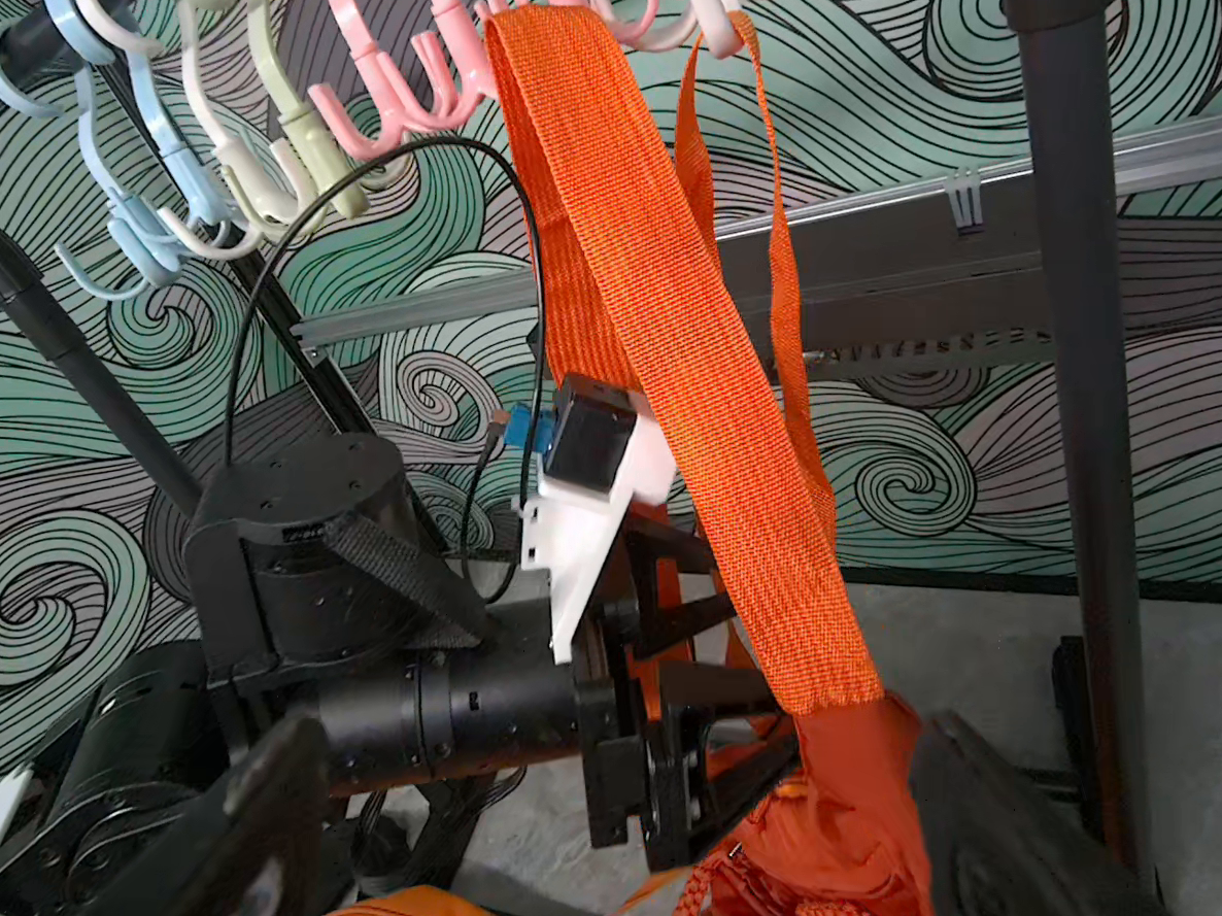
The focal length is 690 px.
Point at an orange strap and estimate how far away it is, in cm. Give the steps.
Location: (636, 301)
Opposite edges: (503, 13), (810, 711)
Apparent size = √((810 − 503)² + (711 − 13)²) = 763 px
Actual size ≈ 21.6 cm
Distance from the camera = focal length × actual size ÷ apparent size = 690 × 21.6 ÷ 763 = 19.5 cm
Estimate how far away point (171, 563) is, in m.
0.825
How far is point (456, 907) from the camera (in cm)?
58.8
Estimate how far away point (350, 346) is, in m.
0.936
